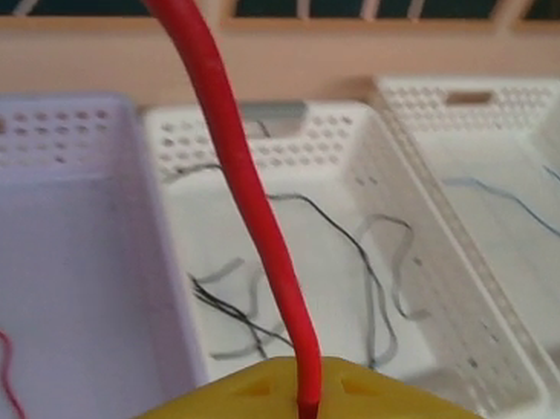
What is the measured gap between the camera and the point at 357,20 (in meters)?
0.583

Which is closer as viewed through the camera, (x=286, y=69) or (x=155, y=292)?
(x=155, y=292)

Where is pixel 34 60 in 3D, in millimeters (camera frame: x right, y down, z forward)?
(-202, -123, 492)

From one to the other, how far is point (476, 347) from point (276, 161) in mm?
231

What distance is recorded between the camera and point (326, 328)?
18.57 inches

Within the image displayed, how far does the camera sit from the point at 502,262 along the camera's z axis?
0.566 metres

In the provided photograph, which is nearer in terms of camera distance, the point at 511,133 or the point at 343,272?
the point at 343,272

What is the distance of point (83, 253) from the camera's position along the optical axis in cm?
46.3

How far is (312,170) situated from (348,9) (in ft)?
0.520

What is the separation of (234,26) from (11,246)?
263mm

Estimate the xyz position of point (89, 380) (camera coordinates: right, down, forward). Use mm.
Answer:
(-124, 110, 403)

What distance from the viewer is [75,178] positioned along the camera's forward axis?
505 mm

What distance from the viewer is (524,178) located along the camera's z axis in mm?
658

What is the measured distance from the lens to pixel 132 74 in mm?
537

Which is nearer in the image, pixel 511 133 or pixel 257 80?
pixel 257 80

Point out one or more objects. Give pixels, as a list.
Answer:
- red cable (250, 196)

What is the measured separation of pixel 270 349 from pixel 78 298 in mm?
142

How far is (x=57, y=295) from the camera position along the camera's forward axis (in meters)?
0.435
